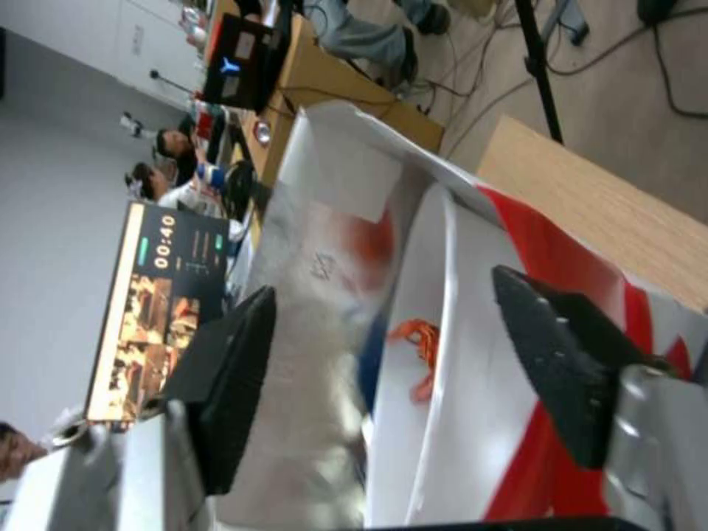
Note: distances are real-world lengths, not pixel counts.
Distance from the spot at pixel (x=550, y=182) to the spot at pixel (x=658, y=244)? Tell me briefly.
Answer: I get 0.127 m.
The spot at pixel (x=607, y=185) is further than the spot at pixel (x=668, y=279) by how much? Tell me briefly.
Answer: The gap is 0.054 m.
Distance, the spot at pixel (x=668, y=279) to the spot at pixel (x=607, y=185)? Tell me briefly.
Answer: 0.092 m or so.
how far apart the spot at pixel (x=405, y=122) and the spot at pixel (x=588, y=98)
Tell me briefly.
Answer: It comes to 0.765 m.
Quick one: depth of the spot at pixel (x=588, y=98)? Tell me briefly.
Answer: Approximately 1.206 m.
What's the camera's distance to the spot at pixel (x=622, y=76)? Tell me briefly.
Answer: I'd say 1.129 m.
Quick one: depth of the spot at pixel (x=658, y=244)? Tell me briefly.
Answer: The camera is 0.329 m from the spot at pixel (x=658, y=244).
